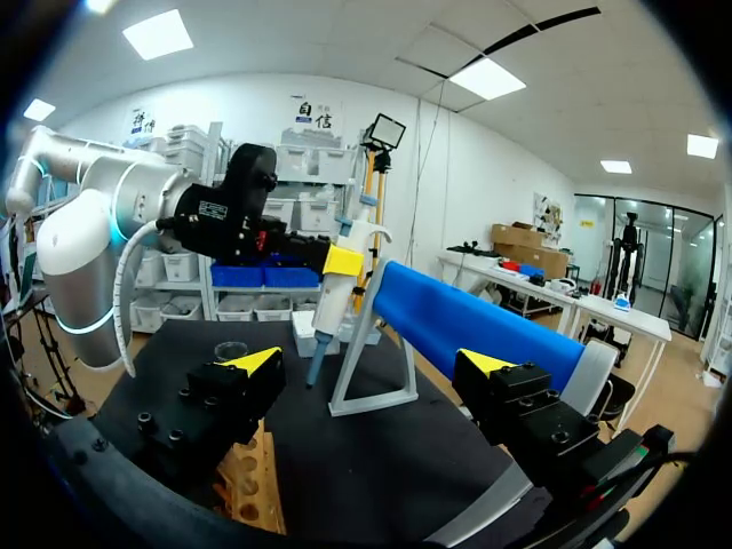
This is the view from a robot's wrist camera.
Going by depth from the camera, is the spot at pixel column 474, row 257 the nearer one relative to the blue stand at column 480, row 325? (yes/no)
no
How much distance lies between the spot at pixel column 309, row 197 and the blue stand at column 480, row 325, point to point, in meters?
My estimate is 1.673 meters.
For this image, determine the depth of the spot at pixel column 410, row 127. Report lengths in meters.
The camera is 2.381 meters from the spot at pixel column 410, row 127.
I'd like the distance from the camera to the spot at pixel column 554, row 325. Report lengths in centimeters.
Approximately 245.8 centimeters.
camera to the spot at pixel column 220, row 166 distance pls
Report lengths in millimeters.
Roughly 1605 millimeters.
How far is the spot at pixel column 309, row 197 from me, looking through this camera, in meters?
I'd estimate 1.652 meters.
